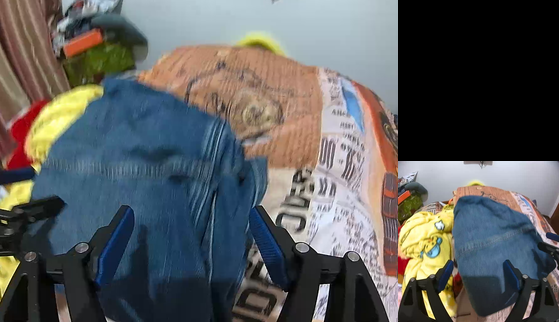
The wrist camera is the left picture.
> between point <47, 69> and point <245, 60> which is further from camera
point <47, 69>
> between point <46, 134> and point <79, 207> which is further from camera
point <46, 134>
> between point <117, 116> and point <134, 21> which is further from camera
point <134, 21>
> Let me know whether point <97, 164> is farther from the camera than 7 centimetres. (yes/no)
yes
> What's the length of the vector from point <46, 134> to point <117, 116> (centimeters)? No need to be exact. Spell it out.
twenty-nine centimetres
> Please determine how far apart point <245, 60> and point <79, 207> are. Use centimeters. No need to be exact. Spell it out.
forty-eight centimetres
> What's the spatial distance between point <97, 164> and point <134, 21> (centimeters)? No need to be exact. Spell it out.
one hundred fifty-one centimetres
